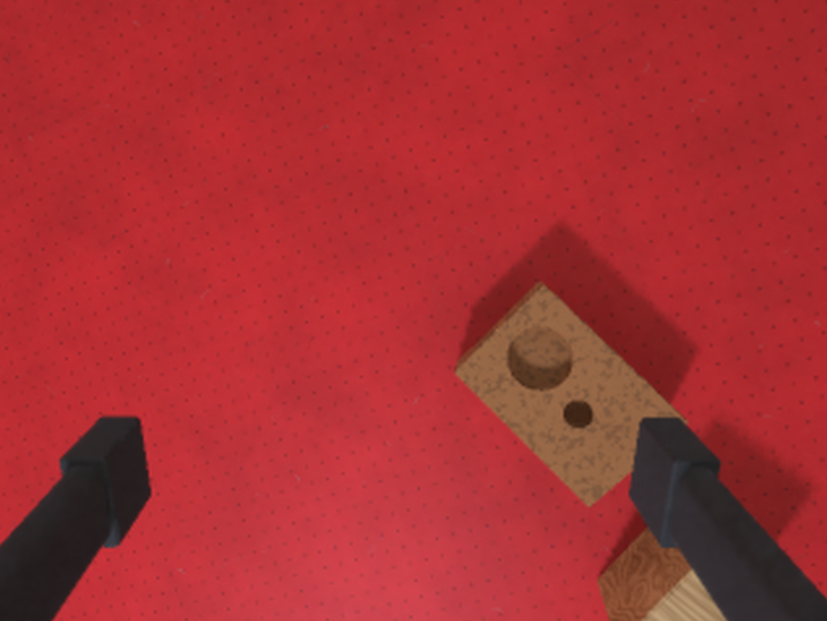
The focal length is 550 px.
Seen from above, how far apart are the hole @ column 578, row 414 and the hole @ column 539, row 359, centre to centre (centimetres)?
3
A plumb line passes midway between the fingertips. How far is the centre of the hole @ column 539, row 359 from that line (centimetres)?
4
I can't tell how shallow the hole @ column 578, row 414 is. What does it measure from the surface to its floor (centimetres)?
1
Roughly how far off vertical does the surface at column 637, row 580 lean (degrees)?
0
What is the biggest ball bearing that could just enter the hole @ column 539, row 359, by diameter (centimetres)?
3
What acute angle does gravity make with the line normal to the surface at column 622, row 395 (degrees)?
0
